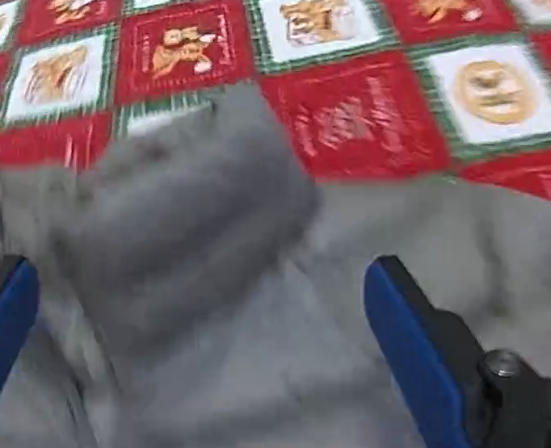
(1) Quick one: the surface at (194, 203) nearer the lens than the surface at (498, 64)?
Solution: yes
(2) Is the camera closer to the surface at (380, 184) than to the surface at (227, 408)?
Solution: no
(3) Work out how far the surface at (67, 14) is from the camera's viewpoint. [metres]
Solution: 0.368
